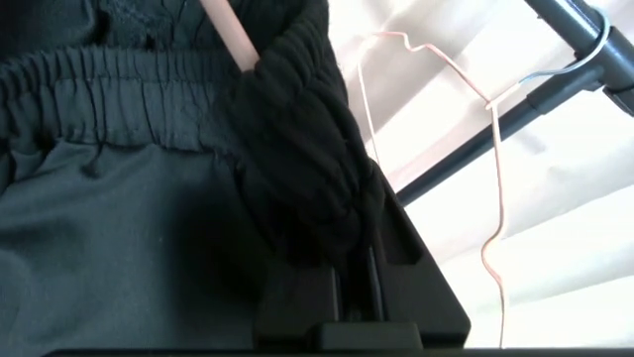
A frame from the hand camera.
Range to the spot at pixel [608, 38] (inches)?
Approximately 11 in.
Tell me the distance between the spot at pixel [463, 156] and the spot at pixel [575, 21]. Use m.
It comes to 0.15 m.
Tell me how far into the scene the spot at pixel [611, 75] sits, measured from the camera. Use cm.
Somewhere near 30 cm.
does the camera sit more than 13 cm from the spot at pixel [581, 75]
Yes.
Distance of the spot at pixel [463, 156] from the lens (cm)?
I'd say 34 cm.
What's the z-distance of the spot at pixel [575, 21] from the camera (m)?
Approximately 0.29 m.
